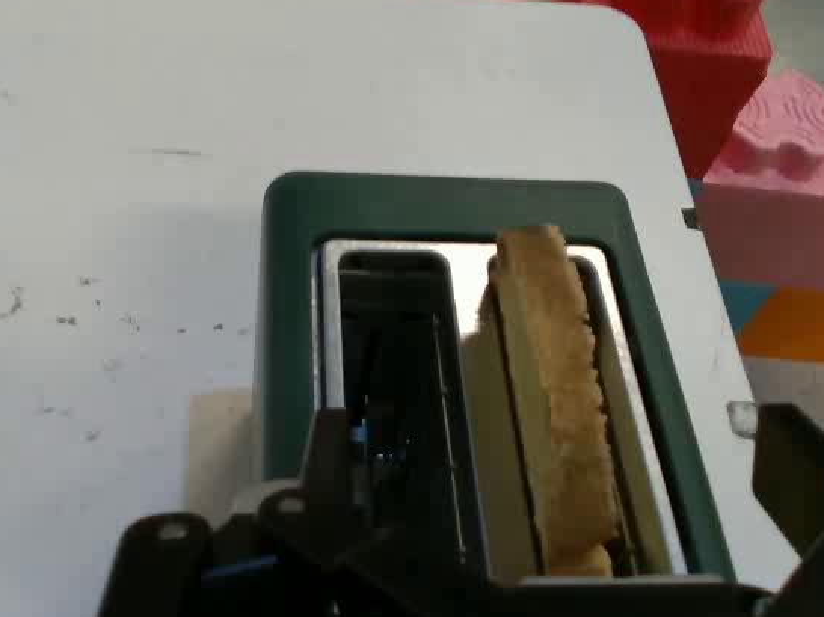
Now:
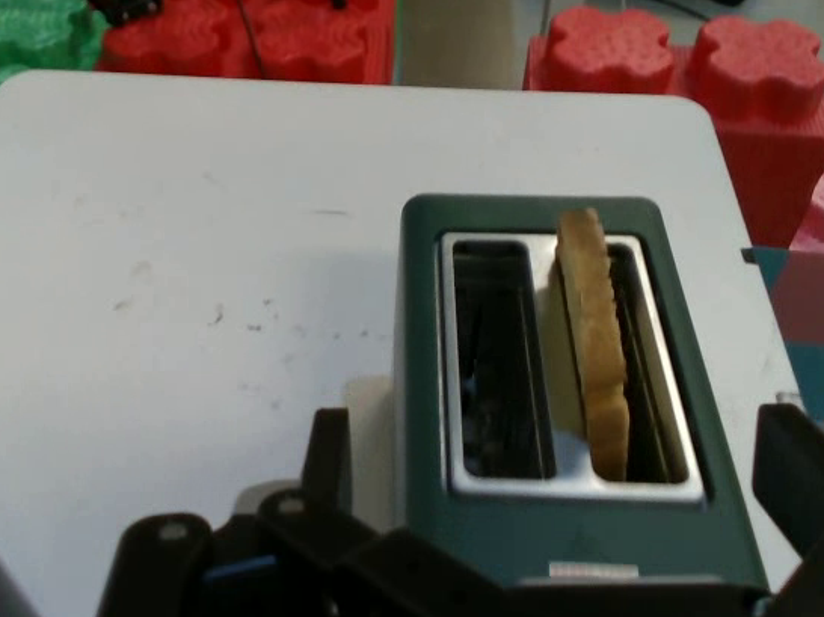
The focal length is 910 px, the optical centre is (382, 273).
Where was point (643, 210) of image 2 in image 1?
[608, 204]
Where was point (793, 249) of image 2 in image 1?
[707, 181]
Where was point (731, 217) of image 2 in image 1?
[671, 168]
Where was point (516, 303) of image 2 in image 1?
[430, 338]
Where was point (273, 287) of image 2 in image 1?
[95, 259]
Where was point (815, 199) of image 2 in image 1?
[736, 126]
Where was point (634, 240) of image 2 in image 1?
[597, 253]
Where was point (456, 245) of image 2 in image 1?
[344, 257]
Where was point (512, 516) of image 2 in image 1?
out of view
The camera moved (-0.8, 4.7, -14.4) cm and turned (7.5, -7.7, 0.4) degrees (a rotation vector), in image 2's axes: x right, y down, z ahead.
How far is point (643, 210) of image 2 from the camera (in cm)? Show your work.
Match in image 1: (608, 204)
Lens distortion: small
Corrected for the turn = (608, 204) rotated by (-7.5, 7.7, -0.4) degrees = (743, 321)
Parallax in y = 321 − 210 = 111 px
Pixels from centre = 321 − 273 = 48 px
Depth = (focal length × move down − pixels from centre × move ahead) ÷ parallax = (910 × 4.7 − 48 × (-14.4)) ÷ 111 = (4277 − (-691.2)) ÷ 111 = 4968.2 ÷ 111 = 44.8 cm
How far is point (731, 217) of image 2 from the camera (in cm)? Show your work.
Match in image 1: (671, 168)
Lens distortion: small
Corrected for the turn = (671, 168) rotated by (-7.5, 7.7, -0.4) degrees = (810, 283)
Parallax in x = 810 − 731 = 79 px
Pixels from centre = 810 − 382 = 428 px
Depth = (focal length × move right − pixels from centre × move ahead) ÷ parallax = (910 × (-0.8) − 428 × (-14.4)) ÷ 79 = (-728 − (-6163.2)) ÷ 79 = 5435.2 ÷ 79 = 68.8 cm
